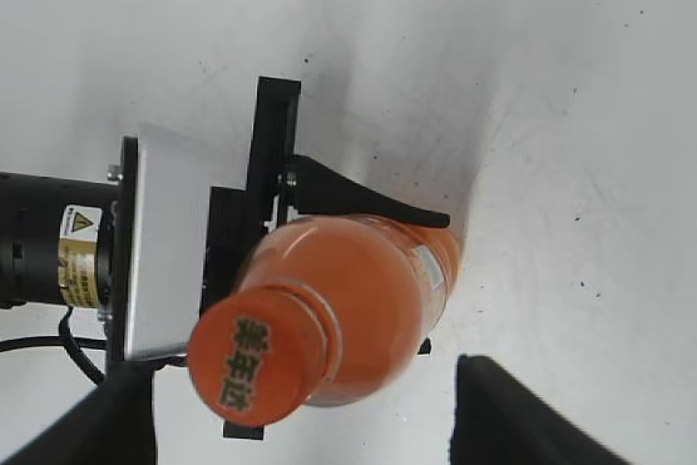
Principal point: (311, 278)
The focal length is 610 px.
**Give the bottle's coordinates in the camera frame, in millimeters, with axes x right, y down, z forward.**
(7, 6, 159)

